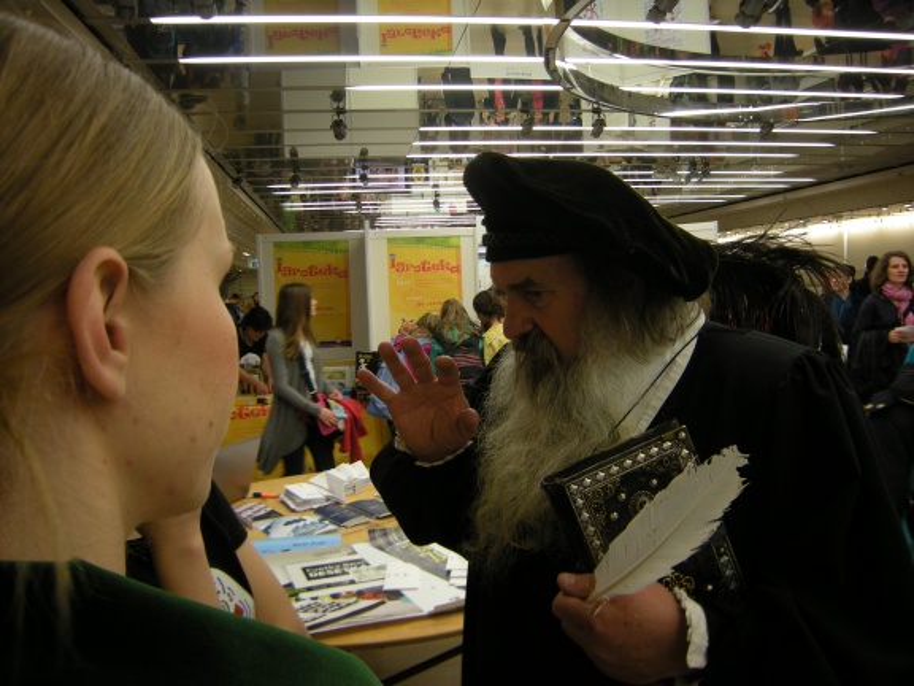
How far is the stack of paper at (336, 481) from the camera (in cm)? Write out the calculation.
Edge pixels: (312, 484), (363, 463)
True span ≈ 25.4 cm
Span in the image = √((363 - 312)² + (484 - 463)²) = 55 px
Focal length ≈ 640 px
Distance = focal length × true span / span in the image = 640 × 25.4 / 55 = 295.6 cm
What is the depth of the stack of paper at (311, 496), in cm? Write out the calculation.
Edge pixels: (280, 500), (329, 492)
True span ≈ 22.6 cm
Span in the image = √((329 - 280)² + (500 - 492)²) = 50 px
Distance = focal length × true span / span in the image = 640 × 22.6 / 50 = 289.3 cm
